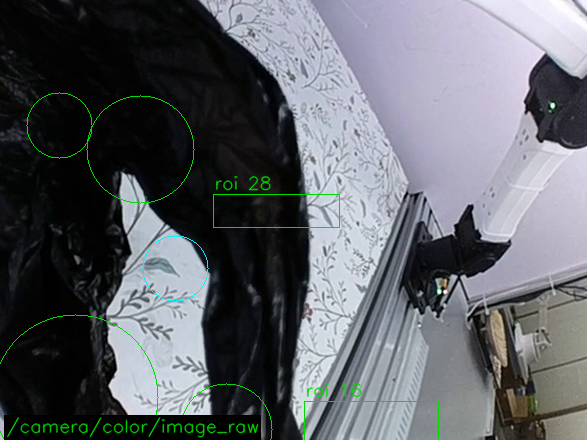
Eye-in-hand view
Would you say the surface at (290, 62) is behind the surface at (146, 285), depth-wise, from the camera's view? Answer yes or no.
yes
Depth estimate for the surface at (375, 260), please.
51.3 cm
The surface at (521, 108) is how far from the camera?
67.5 cm
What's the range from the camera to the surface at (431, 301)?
63.5 cm
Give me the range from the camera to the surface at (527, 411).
414.6 cm
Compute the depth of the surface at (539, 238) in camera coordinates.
75.5 cm
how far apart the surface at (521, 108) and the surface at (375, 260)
44.4 cm
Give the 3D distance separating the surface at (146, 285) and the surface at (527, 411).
543.0 cm
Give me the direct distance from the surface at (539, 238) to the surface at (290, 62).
62.3 cm
